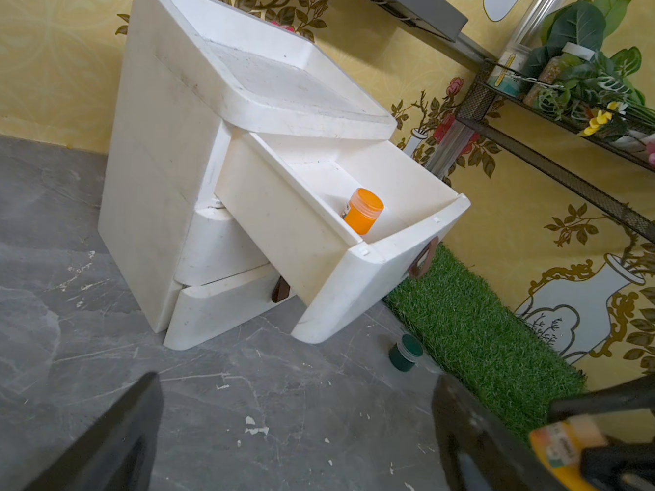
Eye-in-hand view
**Question:** Distance, please: fingertips to the drawer at x=287, y=182. [cm]
**Answer:** 14.5cm

**Question:** How far away along the pointing direction is the orange jar at x=363, y=208 from the gripper fingertips? [cm]
**Answer:** 23.0cm

